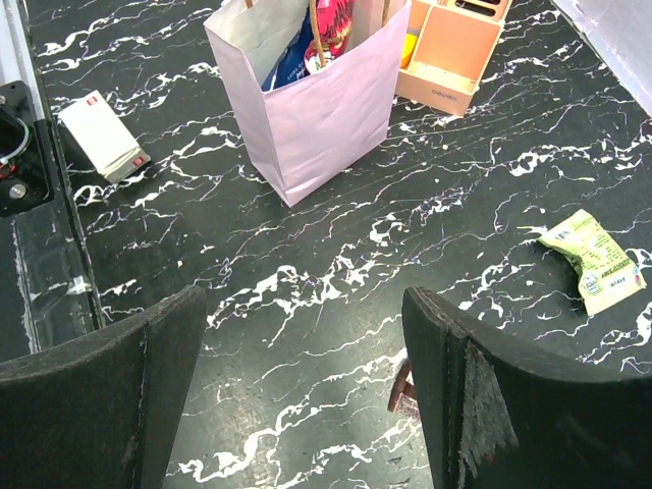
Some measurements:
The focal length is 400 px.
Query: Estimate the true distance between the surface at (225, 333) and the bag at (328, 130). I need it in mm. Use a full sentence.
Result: The bag at (328, 130) lies at a distance from the surface at (225, 333) of about 236 millimetres.
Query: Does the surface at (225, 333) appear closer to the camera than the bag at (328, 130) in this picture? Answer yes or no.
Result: No
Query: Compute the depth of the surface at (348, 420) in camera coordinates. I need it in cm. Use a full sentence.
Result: The camera sees the surface at (348, 420) at a depth of 39.7 centimetres.
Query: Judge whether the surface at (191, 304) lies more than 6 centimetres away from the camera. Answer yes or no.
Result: Yes
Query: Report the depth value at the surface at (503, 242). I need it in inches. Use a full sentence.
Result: Seen from the camera, the surface at (503, 242) lies at a depth of 17.8 inches.
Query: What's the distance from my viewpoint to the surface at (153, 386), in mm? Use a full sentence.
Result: Seen from the camera, the surface at (153, 386) lies at a depth of 101 millimetres.
